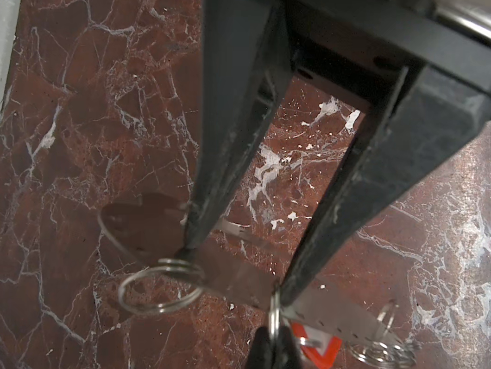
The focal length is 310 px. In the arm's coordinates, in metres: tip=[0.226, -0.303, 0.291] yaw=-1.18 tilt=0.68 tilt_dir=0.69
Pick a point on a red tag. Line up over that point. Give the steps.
Red tag: pixel (325, 360)
Spot straight below the gripper: (329, 256)
Gap right in the image ≈ 0.013 m
Gap up in the image ≈ -0.013 m
Image right, in the arm's axes = (cos(yaw), sin(yaw)) = (cos(-1.18), sin(-1.18)) = (0.381, -0.925)
Image up, in the arm's axes = (-sin(yaw), cos(yaw)) = (0.925, 0.381)
Move = gap right * image right + gap up * image up = 0.013 * (0.381, -0.925) + (-0.013) * (0.925, 0.381) = (-0.007, -0.017) m
New position = tip + move = (0.226, -0.303) + (-0.007, -0.017) = (0.219, -0.320) m
Length of the move = sqrt((-0.007)^2 + (-0.017)^2) = 0.018 m
Lined up to begin with (within 0.02 m)? 0.018 < 0.02, so yes
